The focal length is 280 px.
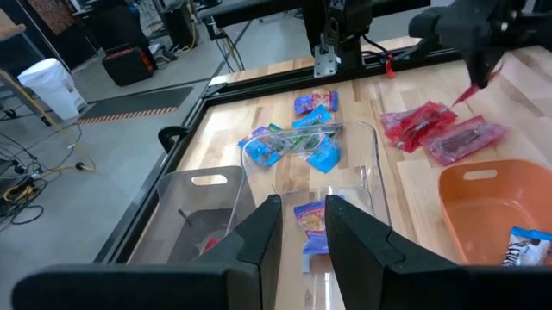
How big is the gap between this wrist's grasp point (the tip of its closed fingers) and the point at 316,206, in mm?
279

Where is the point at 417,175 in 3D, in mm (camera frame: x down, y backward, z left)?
(25, -392, -196)

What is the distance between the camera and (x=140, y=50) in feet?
12.432

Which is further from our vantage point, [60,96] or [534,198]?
[60,96]

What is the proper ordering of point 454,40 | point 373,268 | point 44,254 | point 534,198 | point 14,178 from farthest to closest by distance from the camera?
point 14,178 → point 44,254 → point 454,40 → point 534,198 → point 373,268

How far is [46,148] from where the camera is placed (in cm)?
307.8

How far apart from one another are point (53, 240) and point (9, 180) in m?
1.336

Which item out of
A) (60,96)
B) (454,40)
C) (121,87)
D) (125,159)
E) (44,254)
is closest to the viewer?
(454,40)

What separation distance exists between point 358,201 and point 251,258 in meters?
0.348

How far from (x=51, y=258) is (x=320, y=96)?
2.078 metres

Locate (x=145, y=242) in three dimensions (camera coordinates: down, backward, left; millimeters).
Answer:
(130, -427, 205)

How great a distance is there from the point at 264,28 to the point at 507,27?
14.001ft

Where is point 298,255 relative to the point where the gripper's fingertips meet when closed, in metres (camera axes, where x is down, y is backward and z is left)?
(0.103, -0.240, -0.015)

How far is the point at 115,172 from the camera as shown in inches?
91.48

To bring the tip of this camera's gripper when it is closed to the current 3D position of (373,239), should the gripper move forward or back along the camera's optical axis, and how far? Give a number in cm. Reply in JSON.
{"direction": "back", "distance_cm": 4.0}

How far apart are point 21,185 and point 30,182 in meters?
0.066

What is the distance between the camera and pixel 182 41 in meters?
4.640

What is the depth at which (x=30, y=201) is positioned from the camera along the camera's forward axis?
7.713ft

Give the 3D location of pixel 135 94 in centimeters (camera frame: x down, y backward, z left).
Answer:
(-82.1, -359.4, 184.4)

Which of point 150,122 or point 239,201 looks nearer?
point 239,201

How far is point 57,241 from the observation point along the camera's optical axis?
6.163 ft

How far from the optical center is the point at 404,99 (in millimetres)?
531

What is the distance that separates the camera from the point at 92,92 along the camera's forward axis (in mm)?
4093

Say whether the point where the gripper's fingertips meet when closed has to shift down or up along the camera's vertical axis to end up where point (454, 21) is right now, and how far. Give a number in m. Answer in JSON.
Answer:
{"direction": "up", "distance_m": 0.176}

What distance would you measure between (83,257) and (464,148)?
2062 millimetres

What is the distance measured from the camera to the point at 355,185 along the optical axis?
40.8 cm
